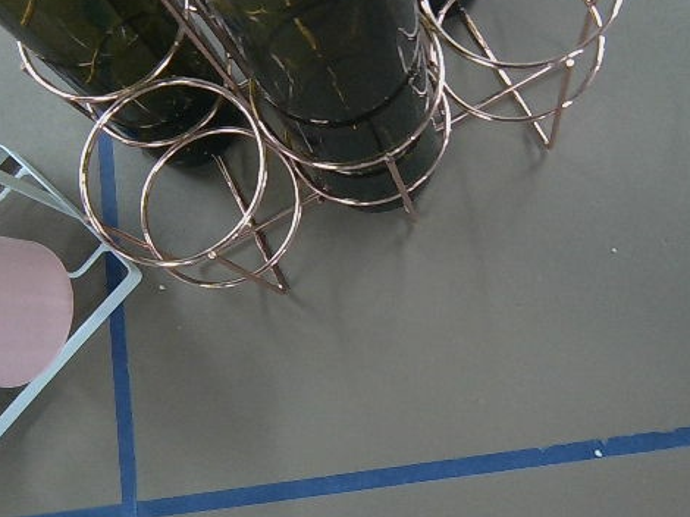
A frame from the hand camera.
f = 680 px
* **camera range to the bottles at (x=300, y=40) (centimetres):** 23.8
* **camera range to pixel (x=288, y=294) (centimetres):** 40.4
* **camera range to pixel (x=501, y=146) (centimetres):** 39.8
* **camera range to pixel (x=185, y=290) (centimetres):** 41.7
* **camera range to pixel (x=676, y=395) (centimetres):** 35.4
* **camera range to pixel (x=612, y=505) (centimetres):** 34.9
